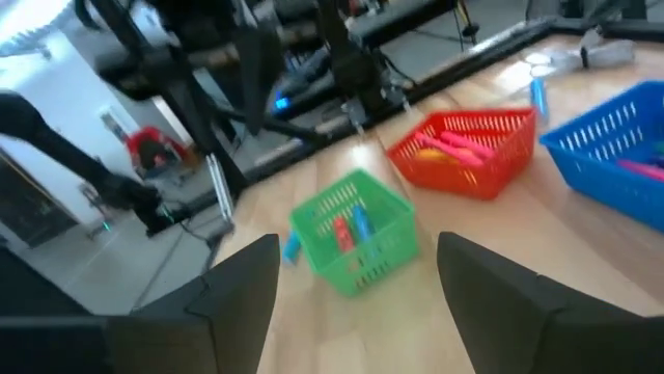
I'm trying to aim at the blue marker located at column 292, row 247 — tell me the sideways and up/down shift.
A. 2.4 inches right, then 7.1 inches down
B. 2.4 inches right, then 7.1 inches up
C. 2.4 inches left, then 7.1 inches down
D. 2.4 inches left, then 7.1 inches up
C

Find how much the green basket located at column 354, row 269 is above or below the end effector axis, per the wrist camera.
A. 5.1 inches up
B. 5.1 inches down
B

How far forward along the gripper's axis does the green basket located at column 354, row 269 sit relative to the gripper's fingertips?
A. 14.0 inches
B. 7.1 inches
B

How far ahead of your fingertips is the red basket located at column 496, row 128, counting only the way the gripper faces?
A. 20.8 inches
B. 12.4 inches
B

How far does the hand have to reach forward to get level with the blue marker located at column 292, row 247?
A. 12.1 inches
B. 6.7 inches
A

